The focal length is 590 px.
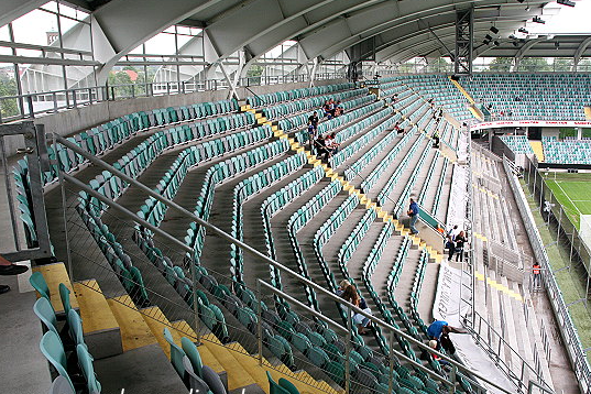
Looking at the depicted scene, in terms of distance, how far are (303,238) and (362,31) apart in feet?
55.5

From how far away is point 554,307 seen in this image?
46.9 feet

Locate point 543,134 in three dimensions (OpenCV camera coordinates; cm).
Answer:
(1909, -479, 4484)

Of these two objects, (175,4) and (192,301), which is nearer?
(192,301)

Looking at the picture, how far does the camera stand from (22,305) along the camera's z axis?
3.50 m

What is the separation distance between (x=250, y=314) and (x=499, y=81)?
4675 cm

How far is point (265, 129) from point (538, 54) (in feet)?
131

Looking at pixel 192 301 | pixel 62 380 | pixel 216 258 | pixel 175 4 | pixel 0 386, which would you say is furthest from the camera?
pixel 175 4

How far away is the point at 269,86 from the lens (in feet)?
67.6

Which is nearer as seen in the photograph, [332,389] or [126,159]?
[332,389]

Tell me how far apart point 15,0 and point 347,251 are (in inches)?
259

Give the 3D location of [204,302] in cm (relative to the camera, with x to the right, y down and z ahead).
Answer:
(-75, 86, 482)

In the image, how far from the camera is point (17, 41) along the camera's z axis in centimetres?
954

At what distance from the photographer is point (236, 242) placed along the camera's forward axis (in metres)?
4.19

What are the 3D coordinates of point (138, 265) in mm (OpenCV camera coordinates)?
(-1440, 630, 5396)

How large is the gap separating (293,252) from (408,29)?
26.1 metres

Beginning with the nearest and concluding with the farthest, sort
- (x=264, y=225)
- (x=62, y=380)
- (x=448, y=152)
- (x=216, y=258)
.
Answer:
(x=62, y=380), (x=216, y=258), (x=264, y=225), (x=448, y=152)

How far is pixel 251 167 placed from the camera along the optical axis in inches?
514

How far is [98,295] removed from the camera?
13.3 ft

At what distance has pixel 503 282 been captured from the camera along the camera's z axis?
609 inches

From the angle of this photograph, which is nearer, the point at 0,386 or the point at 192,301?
the point at 0,386

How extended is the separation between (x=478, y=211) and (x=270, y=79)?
9.14 m

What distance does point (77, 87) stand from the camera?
479 inches
